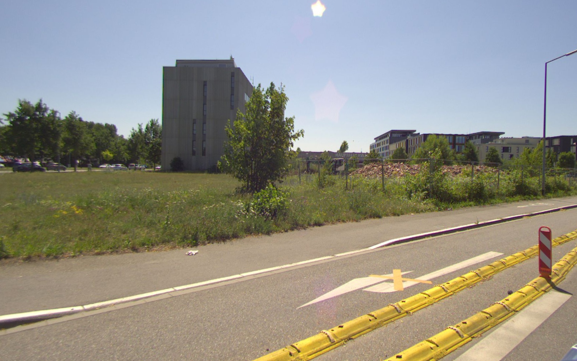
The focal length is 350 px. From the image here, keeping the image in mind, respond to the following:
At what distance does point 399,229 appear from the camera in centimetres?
886

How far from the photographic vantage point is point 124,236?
690 centimetres

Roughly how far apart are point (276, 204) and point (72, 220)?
450 centimetres

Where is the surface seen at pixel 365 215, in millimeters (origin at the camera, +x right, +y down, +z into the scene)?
(2339, 1031, 10604)

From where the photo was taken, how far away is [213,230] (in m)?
7.47

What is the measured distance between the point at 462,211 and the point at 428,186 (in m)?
1.88

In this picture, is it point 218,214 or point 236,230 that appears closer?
point 236,230

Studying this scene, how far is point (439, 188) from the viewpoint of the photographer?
568 inches

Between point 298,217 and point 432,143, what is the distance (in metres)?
66.8

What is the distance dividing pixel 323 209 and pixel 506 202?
11128 mm

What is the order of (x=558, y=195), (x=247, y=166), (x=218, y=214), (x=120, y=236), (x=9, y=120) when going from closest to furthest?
1. (x=120, y=236)
2. (x=218, y=214)
3. (x=247, y=166)
4. (x=558, y=195)
5. (x=9, y=120)

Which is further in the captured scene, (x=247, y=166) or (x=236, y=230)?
(x=247, y=166)

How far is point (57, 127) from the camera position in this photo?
56.6 m

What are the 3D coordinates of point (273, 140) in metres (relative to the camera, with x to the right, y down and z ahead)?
(-0.70, -1.84, 16.56)

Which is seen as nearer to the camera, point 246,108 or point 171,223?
point 171,223

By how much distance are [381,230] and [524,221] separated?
6022mm

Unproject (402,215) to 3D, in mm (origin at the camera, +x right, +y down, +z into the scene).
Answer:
(3683, 1096, 11235)

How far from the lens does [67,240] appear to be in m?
6.59

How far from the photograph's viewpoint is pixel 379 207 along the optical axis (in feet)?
36.5

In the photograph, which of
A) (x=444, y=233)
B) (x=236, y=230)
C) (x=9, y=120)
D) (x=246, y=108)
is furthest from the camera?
(x=9, y=120)

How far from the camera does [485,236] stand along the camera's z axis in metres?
8.33

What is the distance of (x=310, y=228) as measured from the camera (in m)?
8.80

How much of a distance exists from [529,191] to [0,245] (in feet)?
78.7
